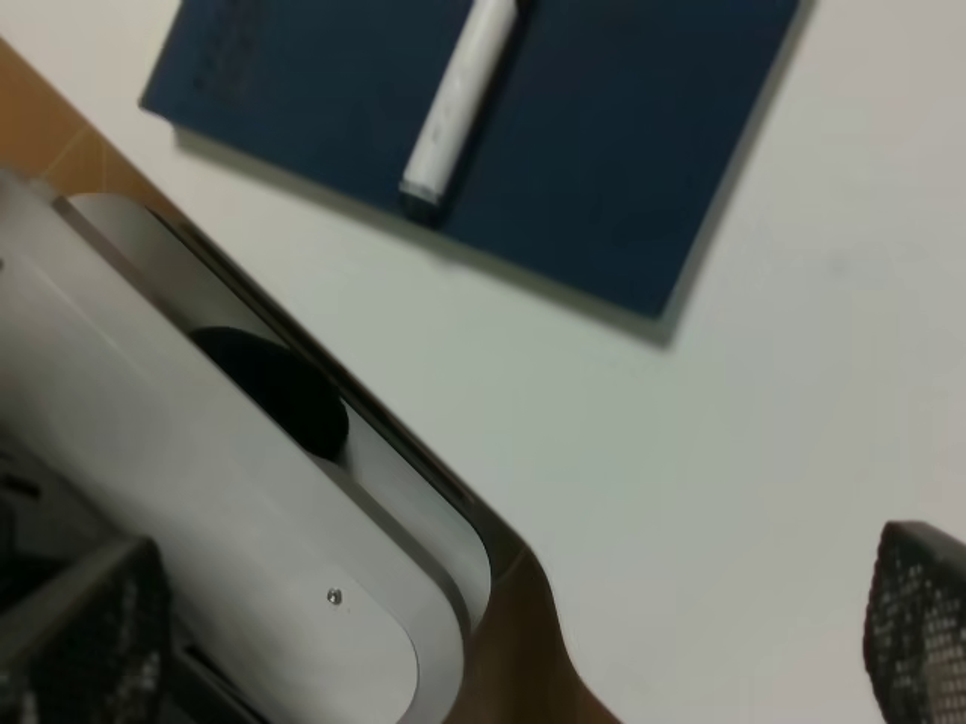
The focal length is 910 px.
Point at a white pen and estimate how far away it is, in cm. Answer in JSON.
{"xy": [430, 180], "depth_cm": 32.1}
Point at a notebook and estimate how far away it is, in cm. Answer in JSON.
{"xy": [622, 98], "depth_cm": 32.9}
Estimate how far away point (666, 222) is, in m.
0.328
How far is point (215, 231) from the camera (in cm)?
36.5
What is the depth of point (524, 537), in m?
0.357
